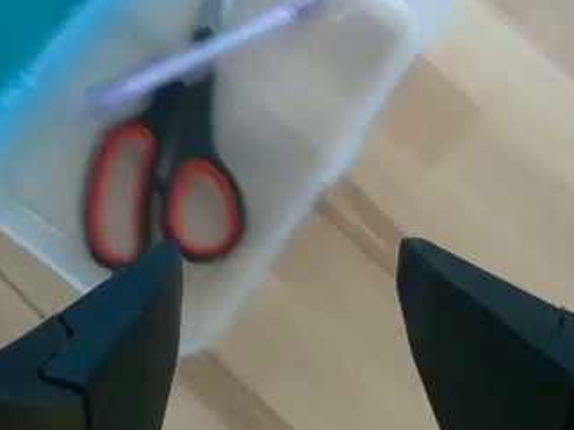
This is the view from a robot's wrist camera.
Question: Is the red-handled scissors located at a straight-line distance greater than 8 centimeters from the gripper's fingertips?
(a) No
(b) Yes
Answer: (b)

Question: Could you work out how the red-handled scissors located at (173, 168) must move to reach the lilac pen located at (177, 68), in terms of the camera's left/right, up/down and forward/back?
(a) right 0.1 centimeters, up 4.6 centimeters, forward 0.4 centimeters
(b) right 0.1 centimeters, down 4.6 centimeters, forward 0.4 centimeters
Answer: (a)

